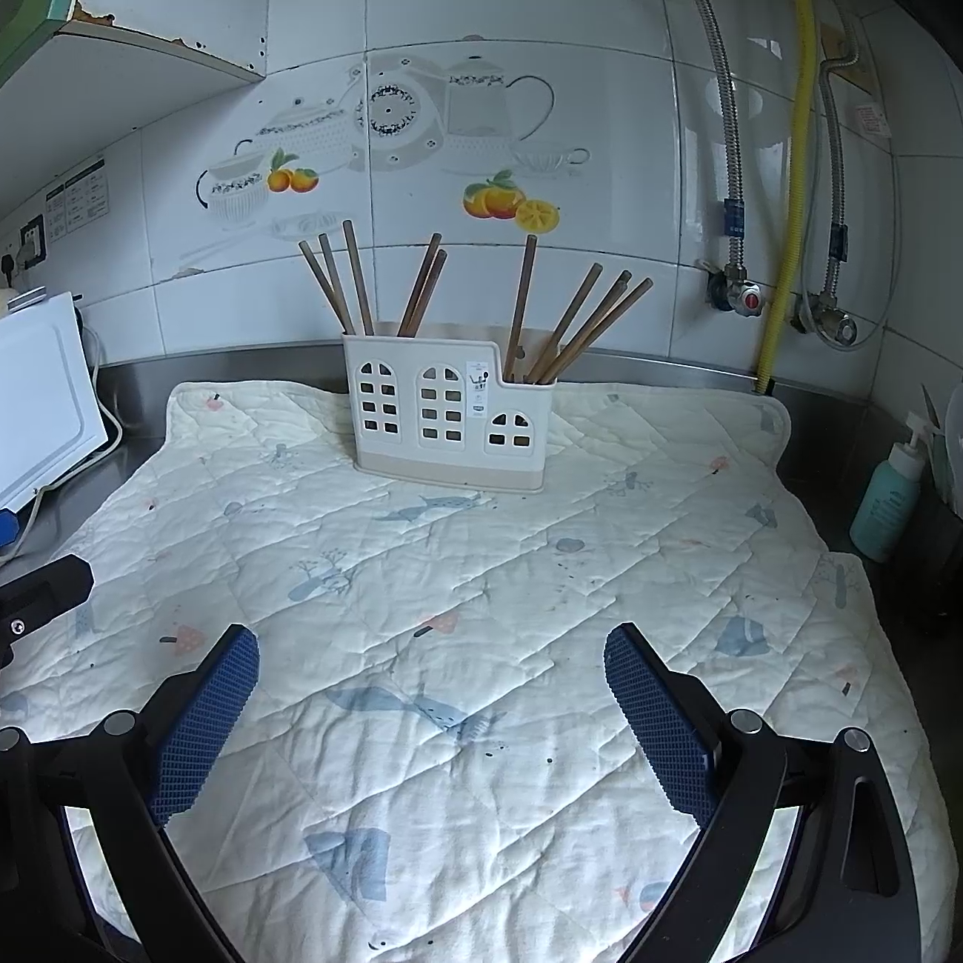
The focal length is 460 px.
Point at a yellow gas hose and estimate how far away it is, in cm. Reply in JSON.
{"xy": [777, 306], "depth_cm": 35.7}
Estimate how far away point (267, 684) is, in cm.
24.9
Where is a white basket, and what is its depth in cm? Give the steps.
Pixel: (435, 412)
Endpoints: (350, 400), (549, 411)
Size in pixels = sqrt((549 - 350)^2 + (411 - 400)^2) = 199 px
Actual size ≈ 18.6 cm
Distance = focal length * actual size / size in pixels = 460 * 18.6 / 199 = 43.0 cm
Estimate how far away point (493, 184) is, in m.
0.38
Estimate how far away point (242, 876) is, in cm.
14.9
